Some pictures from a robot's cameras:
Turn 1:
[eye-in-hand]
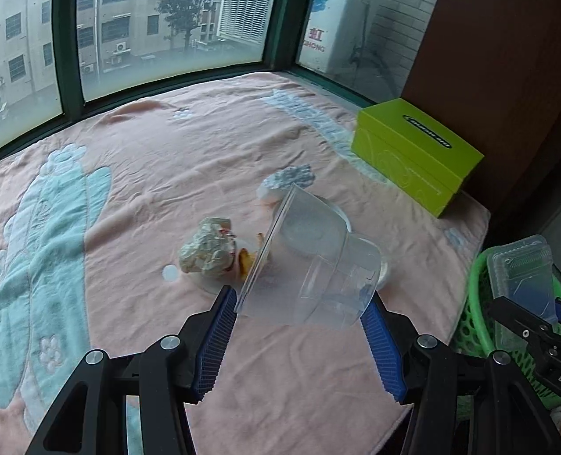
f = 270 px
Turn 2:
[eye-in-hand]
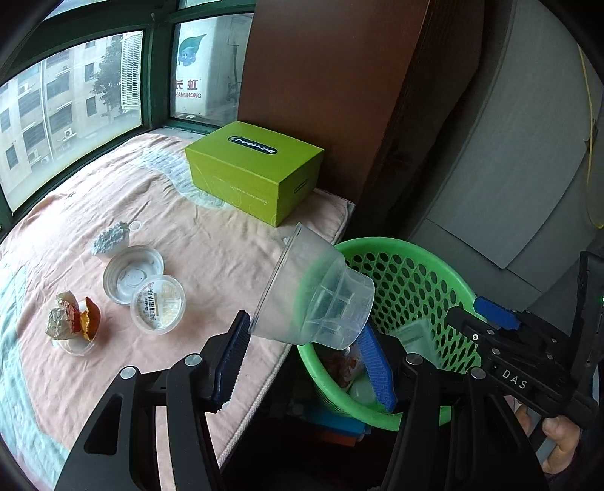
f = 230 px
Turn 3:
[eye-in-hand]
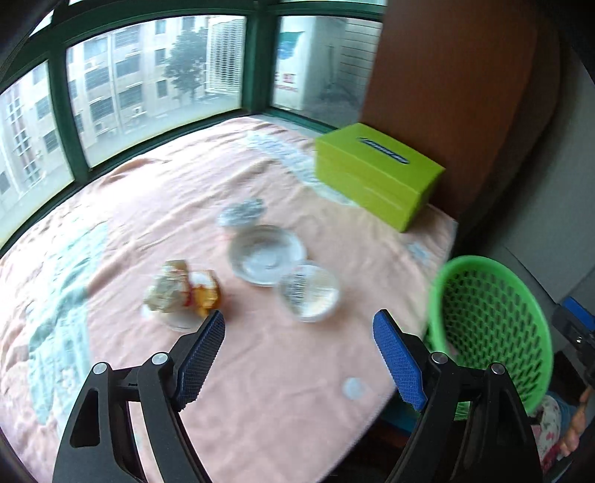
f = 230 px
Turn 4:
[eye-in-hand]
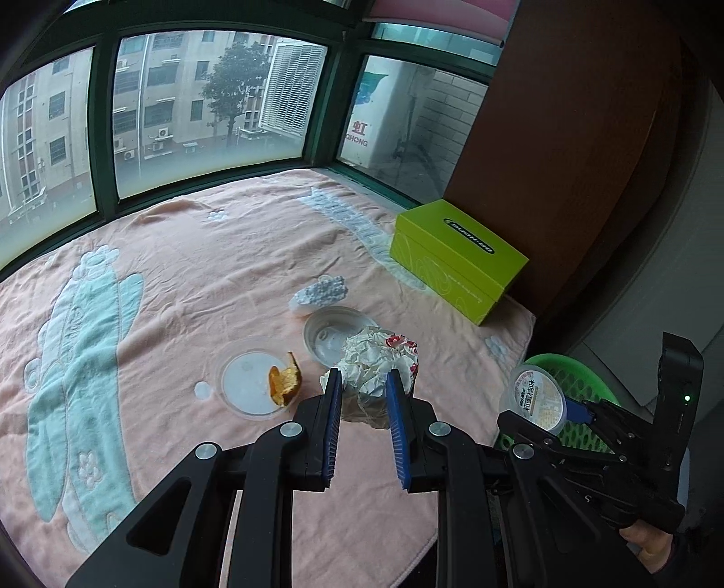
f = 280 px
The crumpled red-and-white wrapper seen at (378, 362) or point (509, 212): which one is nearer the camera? crumpled red-and-white wrapper seen at (378, 362)
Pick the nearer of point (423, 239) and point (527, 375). point (527, 375)
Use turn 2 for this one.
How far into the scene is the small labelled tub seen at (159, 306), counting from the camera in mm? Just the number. 214
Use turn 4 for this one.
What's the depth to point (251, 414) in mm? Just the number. 241
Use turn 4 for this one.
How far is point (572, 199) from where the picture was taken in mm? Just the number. 347
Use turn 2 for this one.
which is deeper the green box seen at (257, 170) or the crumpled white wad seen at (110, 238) green box
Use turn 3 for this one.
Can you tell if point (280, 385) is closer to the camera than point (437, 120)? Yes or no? Yes.
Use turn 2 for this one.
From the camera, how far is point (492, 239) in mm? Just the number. 538
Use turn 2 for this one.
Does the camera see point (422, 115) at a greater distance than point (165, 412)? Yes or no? Yes.
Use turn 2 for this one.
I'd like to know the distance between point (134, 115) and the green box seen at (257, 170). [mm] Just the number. 664
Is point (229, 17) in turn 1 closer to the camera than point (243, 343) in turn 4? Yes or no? No.
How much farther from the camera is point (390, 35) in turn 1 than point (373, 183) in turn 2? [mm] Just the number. 473
